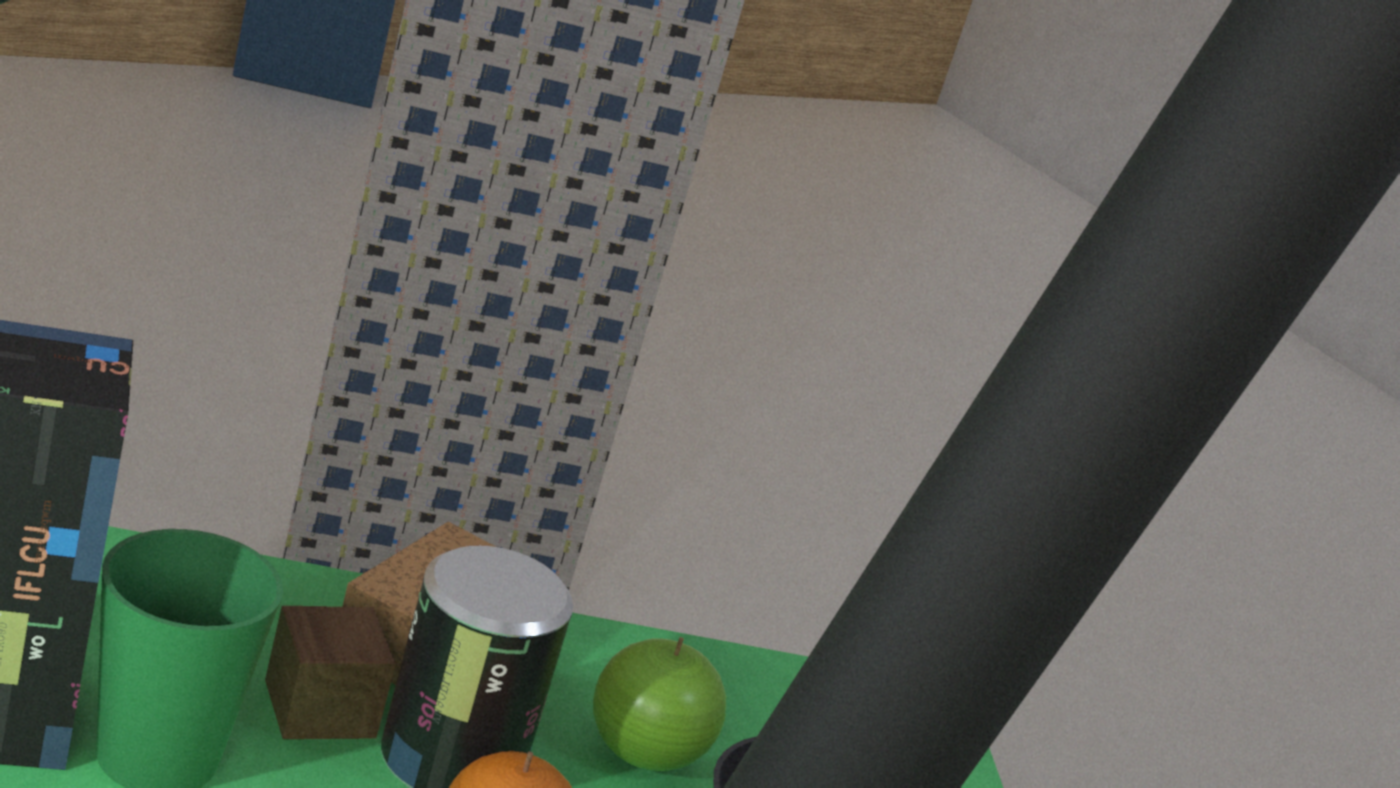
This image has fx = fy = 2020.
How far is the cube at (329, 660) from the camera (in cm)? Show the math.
Real span ≈ 6.6 cm
Endpoints: (328, 738), (331, 606)
Span in pixels = √((331 − 328)² + (738 − 606)²) = 132 px
Depth = focal length × real span ÷ span in pixels = 2020 × 6.6 ÷ 132 = 101.0 cm
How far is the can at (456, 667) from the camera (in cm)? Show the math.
Real span ≈ 7.3 cm
Endpoints: (403, 654), (548, 691)
Span in pixels = √((548 − 403)² + (691 − 654)²) = 150 px
Depth = focal length × real span ÷ span in pixels = 2020 × 7.3 ÷ 150 = 98.3 cm
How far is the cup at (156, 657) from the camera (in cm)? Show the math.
Real span ≈ 7.0 cm
Endpoints: (99, 656), (257, 661)
Span in pixels = √((257 − 99)² + (661 − 656)²) = 158 px
Depth = focal length × real span ÷ span in pixels = 2020 × 7.0 ÷ 158 = 89.5 cm
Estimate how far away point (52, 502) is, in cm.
87.0
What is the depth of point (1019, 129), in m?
5.165
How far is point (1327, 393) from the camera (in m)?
4.257
